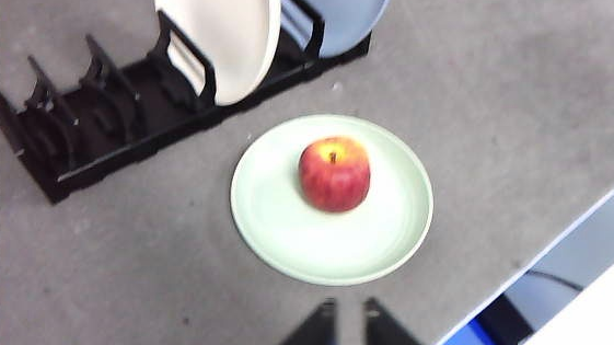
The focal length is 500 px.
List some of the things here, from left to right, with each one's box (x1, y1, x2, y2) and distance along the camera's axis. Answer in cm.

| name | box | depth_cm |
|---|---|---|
| light green plate | [231, 115, 432, 286] | 48.9 |
| red apple | [299, 137, 370, 212] | 47.0 |

